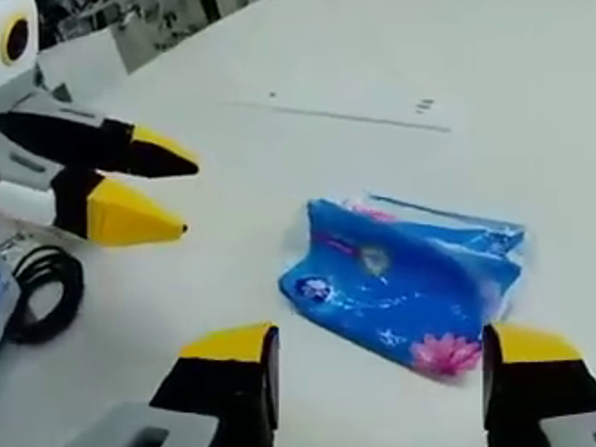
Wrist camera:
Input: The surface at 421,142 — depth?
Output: Roughly 31.3 centimetres
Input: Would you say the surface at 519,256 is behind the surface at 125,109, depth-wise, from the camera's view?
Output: No
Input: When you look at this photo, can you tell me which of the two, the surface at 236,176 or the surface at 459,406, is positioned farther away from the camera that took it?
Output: The surface at 236,176
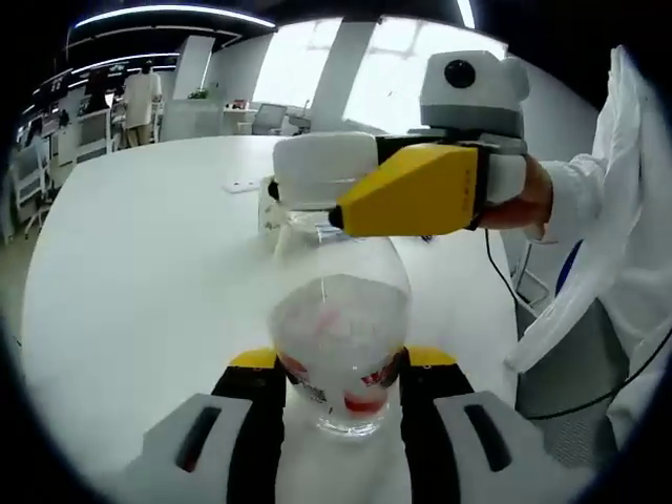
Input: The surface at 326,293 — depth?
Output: Roughly 7.0 centimetres
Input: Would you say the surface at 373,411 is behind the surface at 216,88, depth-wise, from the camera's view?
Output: No
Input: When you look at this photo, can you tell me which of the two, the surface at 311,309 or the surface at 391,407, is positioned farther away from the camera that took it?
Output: The surface at 391,407
